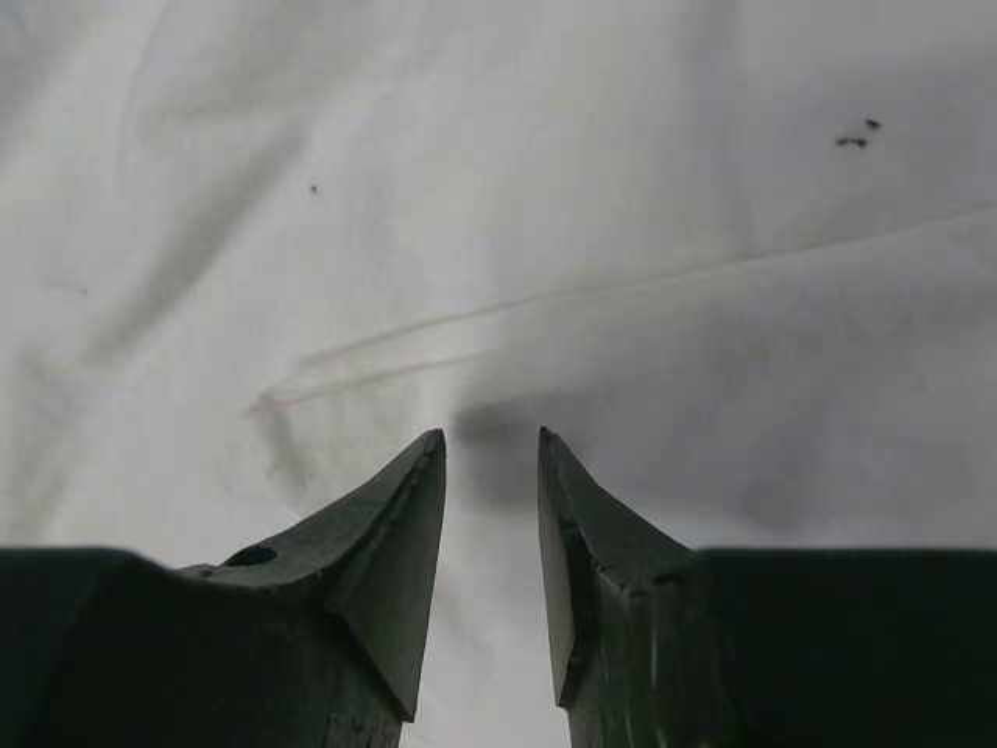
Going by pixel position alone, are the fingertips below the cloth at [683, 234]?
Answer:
Yes.
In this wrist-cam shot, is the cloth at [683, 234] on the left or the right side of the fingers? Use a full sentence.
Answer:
To bring the tool in line with the cloth at [683, 234], nudge it right.
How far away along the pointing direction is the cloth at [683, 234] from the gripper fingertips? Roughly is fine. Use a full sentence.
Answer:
Along where the gripper points, the separation between its tips and the cloth at [683, 234] is 4 cm.
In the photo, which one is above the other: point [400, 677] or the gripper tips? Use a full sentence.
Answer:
In the photo, the gripper tips are above point [400, 677].
